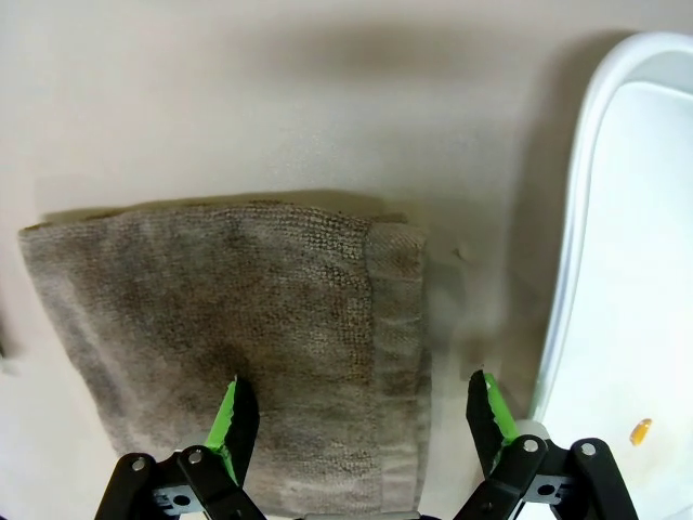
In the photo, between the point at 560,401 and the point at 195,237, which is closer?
the point at 195,237

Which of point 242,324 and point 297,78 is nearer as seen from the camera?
point 297,78

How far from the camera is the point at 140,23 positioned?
0.350 ft

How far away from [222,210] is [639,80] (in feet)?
0.492

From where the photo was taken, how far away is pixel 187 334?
139 mm

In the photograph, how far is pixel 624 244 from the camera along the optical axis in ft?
0.410

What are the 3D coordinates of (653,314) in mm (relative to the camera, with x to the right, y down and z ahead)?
(135, 20, 136)

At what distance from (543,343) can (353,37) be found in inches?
5.25

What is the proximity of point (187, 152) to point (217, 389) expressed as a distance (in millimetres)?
92

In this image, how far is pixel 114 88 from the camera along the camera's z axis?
4.56 inches

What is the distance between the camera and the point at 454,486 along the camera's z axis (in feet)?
0.598

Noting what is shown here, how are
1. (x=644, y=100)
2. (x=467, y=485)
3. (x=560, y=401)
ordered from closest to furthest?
(x=644, y=100) → (x=560, y=401) → (x=467, y=485)

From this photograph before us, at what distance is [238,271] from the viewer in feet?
0.416

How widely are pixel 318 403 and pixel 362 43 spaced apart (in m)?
0.128

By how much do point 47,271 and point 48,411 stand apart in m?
0.126

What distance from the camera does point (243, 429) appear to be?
117mm

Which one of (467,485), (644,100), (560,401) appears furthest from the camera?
(467,485)

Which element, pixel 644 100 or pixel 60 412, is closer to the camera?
pixel 644 100

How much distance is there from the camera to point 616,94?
10.4 centimetres

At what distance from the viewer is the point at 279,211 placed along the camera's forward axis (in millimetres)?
115

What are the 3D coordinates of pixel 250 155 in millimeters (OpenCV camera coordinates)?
(-32, -37, 124)

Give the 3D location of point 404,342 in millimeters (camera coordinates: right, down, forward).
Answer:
(19, 25, 130)

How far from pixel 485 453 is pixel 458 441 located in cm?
7.0
